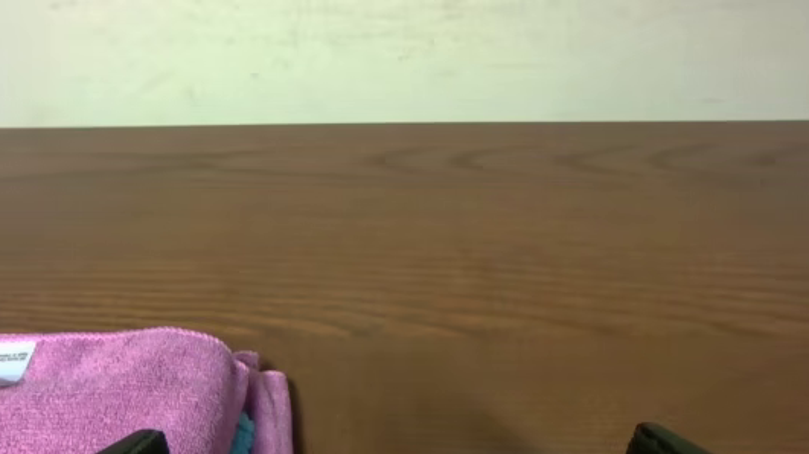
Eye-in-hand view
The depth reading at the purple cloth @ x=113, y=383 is 0.193 m.
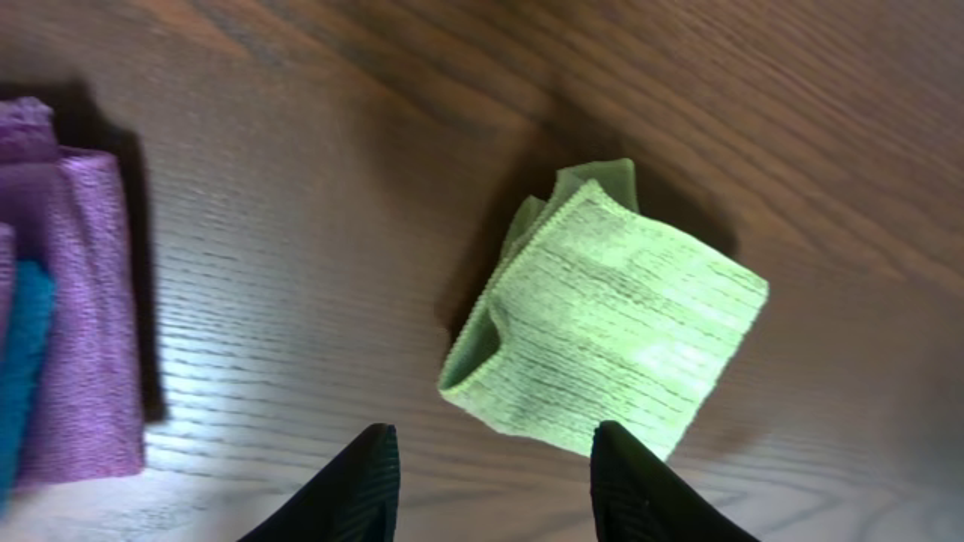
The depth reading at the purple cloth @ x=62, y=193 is 0.153 m.
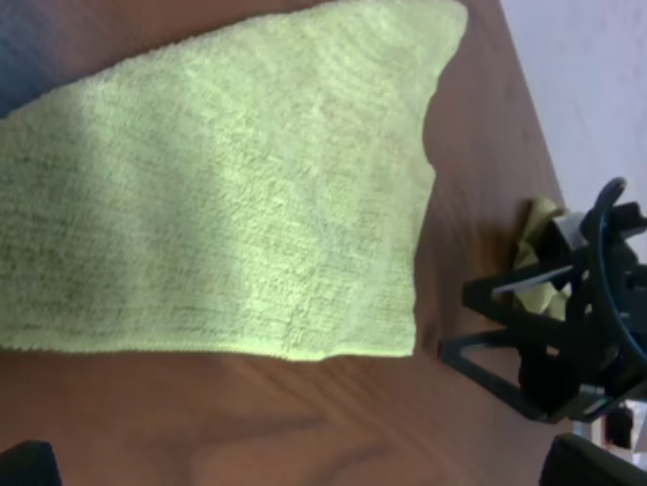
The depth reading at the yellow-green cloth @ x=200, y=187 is 0.187 m.
